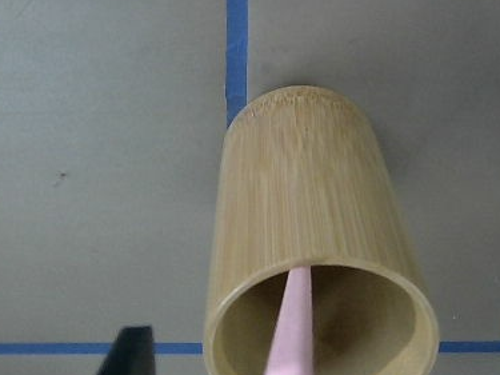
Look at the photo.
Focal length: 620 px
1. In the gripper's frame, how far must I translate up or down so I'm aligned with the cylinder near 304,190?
2.5 centimeters up
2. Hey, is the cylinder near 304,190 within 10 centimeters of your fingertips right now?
Yes
